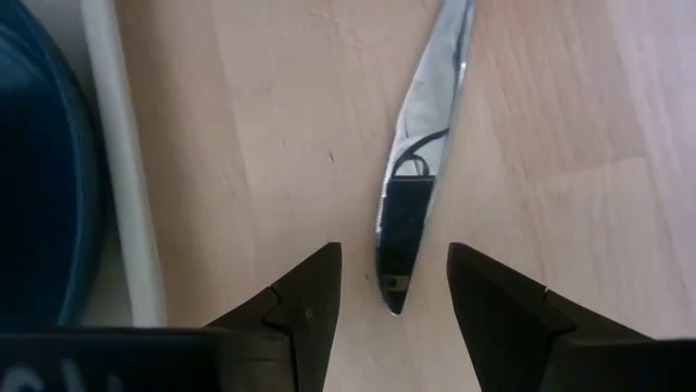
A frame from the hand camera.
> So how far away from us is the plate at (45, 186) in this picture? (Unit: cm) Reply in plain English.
Relative to the camera, the plate at (45, 186) sits at a depth of 12.5 cm.
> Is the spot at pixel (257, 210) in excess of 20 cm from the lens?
No.
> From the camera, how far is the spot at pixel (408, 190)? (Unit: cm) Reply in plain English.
Along the camera's viewing axis, the spot at pixel (408, 190) is 12.7 cm out.
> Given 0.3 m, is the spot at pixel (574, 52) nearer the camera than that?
Yes.
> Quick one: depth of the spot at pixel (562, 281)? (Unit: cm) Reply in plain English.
Relative to the camera, the spot at pixel (562, 281) sits at a depth of 12.0 cm.
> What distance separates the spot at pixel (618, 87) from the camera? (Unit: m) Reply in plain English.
The z-distance from the camera to the spot at pixel (618, 87) is 0.120 m.
